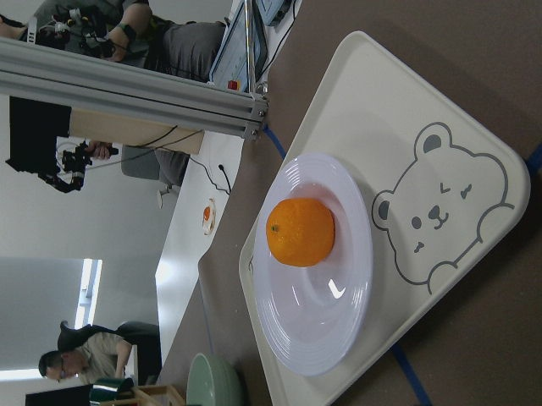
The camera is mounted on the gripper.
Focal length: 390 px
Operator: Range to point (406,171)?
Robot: 32.4 centimeters
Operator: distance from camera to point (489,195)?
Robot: 25.5 centimeters
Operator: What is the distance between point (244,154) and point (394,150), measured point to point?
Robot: 34.5 centimeters
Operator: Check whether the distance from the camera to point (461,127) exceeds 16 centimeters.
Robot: Yes
